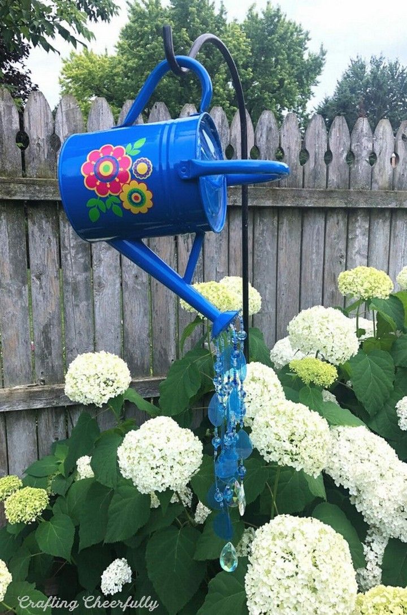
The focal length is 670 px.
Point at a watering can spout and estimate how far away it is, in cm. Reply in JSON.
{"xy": [175, 280], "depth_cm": 95.5}
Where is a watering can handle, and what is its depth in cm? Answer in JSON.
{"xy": [234, 170], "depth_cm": 85.2}
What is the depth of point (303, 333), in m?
1.491
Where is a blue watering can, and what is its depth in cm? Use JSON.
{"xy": [156, 186], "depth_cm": 92.3}
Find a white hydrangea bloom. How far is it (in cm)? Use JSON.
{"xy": [160, 456], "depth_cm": 117.2}
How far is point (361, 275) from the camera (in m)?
1.660
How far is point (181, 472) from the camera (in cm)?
117.2
